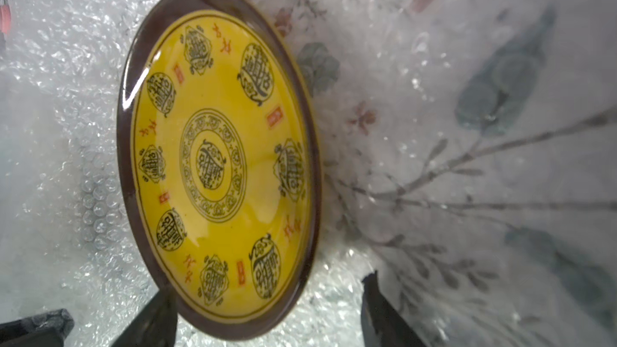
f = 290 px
how far till the fingertips are even with the yellow plate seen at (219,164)
Round it. Say it as you would aloud.
two inches
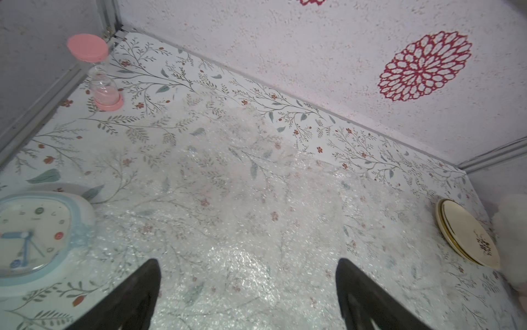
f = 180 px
how far till the fingertips are even with the pink hourglass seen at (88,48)
Round it. Say it as you would aloud.
nine inches
